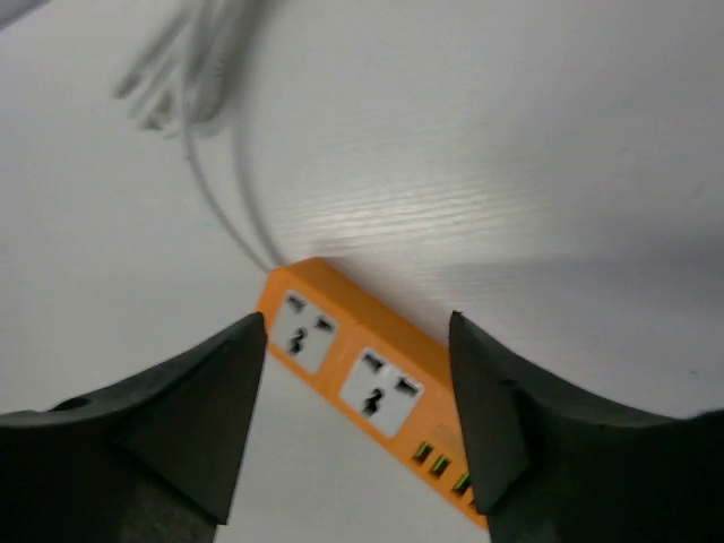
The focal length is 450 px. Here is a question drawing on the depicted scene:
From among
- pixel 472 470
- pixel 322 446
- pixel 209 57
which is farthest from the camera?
pixel 322 446

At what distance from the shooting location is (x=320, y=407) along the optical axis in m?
0.262

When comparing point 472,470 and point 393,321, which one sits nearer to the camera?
point 472,470

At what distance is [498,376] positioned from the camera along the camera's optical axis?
0.091 metres

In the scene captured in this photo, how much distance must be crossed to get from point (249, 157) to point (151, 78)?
6.3 cm

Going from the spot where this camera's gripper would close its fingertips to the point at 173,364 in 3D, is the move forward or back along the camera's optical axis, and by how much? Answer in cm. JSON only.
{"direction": "back", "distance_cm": 5.0}

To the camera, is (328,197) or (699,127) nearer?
(699,127)

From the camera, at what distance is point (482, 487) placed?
0.101 meters

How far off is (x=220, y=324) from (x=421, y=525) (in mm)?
171

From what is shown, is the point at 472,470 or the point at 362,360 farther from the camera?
the point at 362,360

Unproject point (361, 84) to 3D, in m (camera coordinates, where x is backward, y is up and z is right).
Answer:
(-0.217, 0.091, -0.005)

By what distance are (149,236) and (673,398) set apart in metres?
0.315

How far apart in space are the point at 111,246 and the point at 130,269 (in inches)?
1.03

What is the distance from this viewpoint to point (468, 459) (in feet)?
0.382

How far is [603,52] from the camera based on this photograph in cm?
16.8

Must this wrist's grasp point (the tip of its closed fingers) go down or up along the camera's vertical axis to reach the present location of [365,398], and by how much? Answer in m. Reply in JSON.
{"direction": "down", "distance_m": 0.043}

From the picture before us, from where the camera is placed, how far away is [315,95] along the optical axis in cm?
23.0

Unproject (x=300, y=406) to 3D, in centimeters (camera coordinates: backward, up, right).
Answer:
(-26.9, -8.3, -4.3)

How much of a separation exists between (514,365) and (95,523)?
8.0cm

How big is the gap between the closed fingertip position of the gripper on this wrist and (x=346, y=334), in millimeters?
62

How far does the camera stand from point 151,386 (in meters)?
0.085

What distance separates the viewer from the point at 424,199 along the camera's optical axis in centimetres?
21.1

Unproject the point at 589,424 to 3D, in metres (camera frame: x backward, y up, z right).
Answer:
(-0.056, -0.020, 0.028)

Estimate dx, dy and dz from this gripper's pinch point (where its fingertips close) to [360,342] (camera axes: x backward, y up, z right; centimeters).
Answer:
(-5.7, -1.5, 0.0)

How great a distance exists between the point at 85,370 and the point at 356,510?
10.58 inches

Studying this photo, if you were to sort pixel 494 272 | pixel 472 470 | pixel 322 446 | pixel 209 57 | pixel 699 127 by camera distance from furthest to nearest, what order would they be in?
pixel 322 446
pixel 209 57
pixel 494 272
pixel 699 127
pixel 472 470

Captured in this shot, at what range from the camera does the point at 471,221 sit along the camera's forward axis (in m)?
0.202
